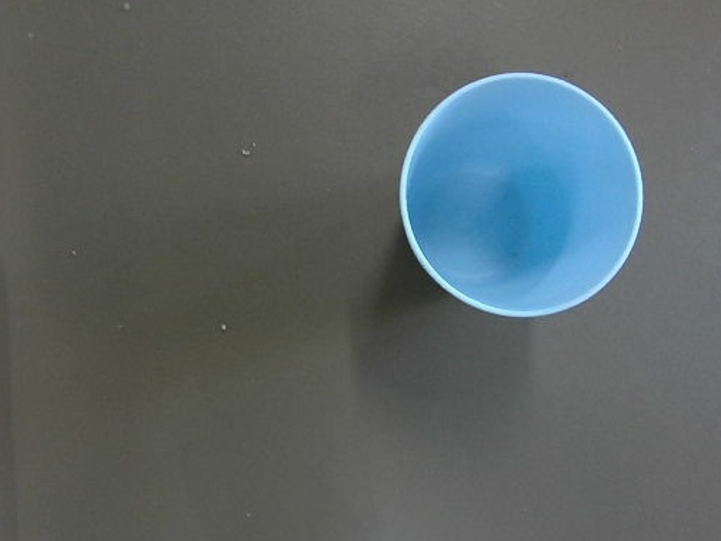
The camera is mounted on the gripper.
i need the depth for point (621,187)
Use mm. -> 215 millimetres
i need the depth for point (694,284)
Use mm. -> 293 millimetres
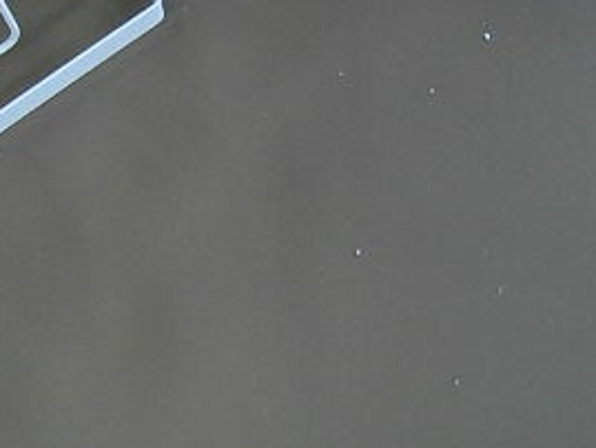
i need the depth for point (240,404)
Use mm. -> 401 millimetres
i need the depth for point (209,176)
Use mm. -> 428 millimetres
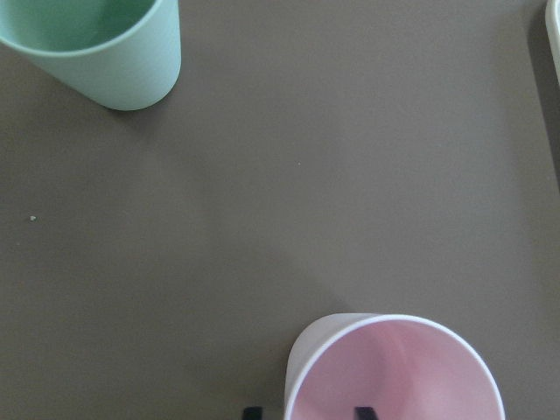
i need the depth for point (343,207)
Use mm. -> 227 millimetres
i need the depth for point (95,346)
Use mm. -> 208 millimetres
